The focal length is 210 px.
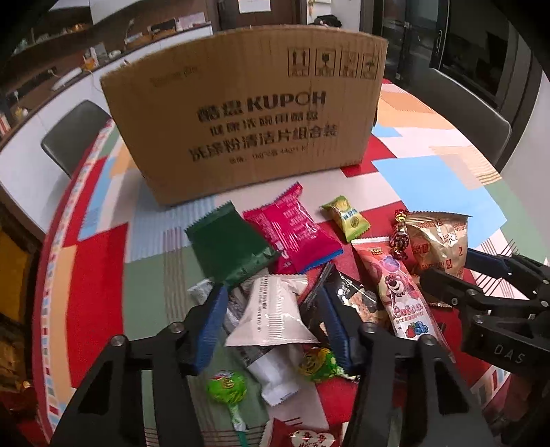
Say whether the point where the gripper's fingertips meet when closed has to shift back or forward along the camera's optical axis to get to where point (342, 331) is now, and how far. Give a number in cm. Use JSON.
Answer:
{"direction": "back", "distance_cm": 5.4}

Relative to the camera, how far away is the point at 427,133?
28.7cm

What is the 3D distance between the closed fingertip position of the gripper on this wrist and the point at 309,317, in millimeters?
35

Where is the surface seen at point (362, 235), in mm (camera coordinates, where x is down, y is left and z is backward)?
(1, -81, -180)

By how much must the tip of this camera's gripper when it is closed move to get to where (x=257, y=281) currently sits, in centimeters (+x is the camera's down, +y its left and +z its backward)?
(-0.3, 1.0, -0.9)

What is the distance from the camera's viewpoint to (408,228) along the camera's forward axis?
0.140 meters

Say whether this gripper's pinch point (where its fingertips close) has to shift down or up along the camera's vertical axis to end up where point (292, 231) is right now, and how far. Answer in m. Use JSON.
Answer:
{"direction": "up", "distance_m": 0.037}

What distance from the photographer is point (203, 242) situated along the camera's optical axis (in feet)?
0.566

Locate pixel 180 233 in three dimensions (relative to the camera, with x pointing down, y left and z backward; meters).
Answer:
(0.000, 0.089, -0.191)

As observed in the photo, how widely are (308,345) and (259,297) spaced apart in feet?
0.172

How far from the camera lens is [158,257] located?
17.9 centimetres

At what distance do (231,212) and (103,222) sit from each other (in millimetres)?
180

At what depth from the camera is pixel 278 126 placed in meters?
0.162

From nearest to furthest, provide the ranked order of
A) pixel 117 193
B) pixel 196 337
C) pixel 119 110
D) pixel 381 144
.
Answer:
pixel 196 337
pixel 119 110
pixel 117 193
pixel 381 144

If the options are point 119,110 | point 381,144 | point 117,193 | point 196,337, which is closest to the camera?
point 196,337

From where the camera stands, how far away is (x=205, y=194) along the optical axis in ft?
0.679

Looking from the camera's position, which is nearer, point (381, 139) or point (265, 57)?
point (265, 57)

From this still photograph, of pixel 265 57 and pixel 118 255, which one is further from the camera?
pixel 118 255

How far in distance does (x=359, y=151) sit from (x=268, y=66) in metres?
0.136

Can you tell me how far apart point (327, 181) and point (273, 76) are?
125 mm

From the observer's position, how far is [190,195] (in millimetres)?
201

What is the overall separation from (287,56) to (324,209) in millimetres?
139

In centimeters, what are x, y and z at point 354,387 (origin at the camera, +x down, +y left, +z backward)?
(10.9, -5.8, -11.4)

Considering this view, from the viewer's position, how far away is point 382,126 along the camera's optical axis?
287mm

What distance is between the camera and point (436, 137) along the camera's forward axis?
28.3cm

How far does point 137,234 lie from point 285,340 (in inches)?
7.31

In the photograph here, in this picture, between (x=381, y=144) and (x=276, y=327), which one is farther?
(x=381, y=144)
